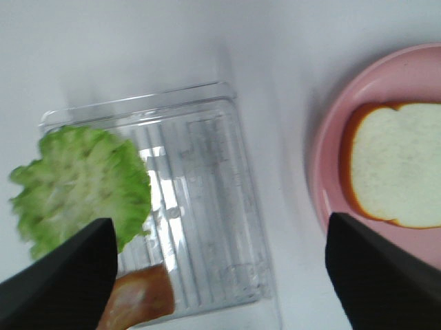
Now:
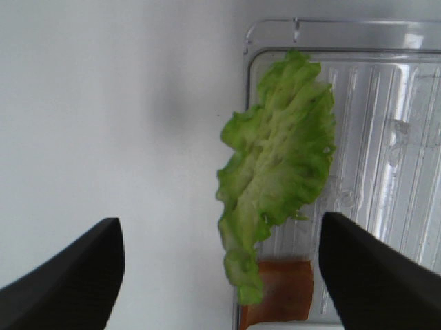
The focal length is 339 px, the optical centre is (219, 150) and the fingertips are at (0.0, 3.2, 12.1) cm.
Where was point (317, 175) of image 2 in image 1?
[143, 200]
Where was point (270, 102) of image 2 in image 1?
[62, 156]
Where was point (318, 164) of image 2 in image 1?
[142, 193]
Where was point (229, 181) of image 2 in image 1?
[30, 207]
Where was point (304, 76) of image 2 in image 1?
[92, 137]
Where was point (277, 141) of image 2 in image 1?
[96, 181]
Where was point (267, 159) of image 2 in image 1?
[90, 194]
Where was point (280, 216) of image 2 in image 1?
[126, 235]
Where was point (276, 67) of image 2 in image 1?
[50, 136]
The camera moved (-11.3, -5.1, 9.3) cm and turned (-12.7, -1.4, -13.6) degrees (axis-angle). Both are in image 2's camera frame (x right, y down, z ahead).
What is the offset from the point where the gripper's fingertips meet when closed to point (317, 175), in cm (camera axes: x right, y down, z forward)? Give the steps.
Same point in image 1: (143, 200)
Lens distortion: small
With the camera's turn undone = (143, 200) rotated by (12.7, 1.4, 13.6) degrees = (151, 107)
Shift in x = 151 − 317 = -166 px
Pixels from centre = 151 − 219 = -68 px
Depth = (focal length × move right − pixels from centre × move ahead) / shift = (339 × (-11.3) − (-68) × 9.3) / (-166) = (-3830.7 − (-632.4)) / (-166) = -3198.3 / (-166) = 19.3 cm
Right of the camera = (x − centre x) × depth / focal length = (317 − 219) × 19.3 / 339 = 5.6 cm
Down from the camera = (y − centre y) × depth / focal length = (175 − 150) × 19.3 / 339 = 1.4 cm
From the fingertips = (right, down, depth) − fingertips = (5.6, 1.4, 19.3) − (0.0, 3.2, 12.1) = (5.6, -1.8, 7.2) cm
Between the fingers? no
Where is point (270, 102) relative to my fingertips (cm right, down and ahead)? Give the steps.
Same point in image 1: (62, 156)
Lens distortion: small
With the camera's turn undone = (62, 156) rotated by (12.7, 1.4, 13.6) degrees = (79, 43)
Shift in x = 79 − 270 = -191 px
Pixels from centre = 79 − 219 = -140 px
Depth = (focal length × move right − pixels from centre × move ahead) / shift = (339 × (-11.3) − (-140) × 9.3) / (-191) = (-3830.7 − (-1302)) / (-191) = -2528.7 / (-191) = 13.2 cm
Right of the camera = (x − centre x) × depth / focal length = (270 − 219) × 13.2 / 339 = 2.0 cm
Down from the camera = (y − centre y) × depth / focal length = (102 − 150) × 13.2 / 339 = -1.9 cm
From the fingertips = (right, down, depth) − fingertips = (2.0, -1.9, 13.2) − (0.0, 3.2, 12.1) = (2.0, -5.1, 1.1) cm
Between the fingers? no
